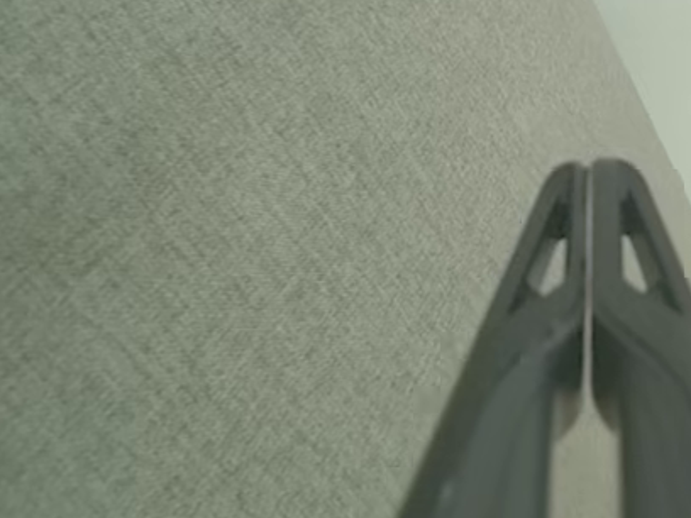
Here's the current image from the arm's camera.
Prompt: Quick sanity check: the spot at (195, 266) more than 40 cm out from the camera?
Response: no

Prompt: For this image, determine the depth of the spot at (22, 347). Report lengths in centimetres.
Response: 16.8 cm

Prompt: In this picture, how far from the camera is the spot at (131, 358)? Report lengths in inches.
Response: 7.2 in

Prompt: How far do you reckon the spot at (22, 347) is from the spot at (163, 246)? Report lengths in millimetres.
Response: 35 mm

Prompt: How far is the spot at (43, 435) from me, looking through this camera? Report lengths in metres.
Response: 0.168 m

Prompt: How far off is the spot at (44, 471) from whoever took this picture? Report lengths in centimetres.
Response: 16.7 cm

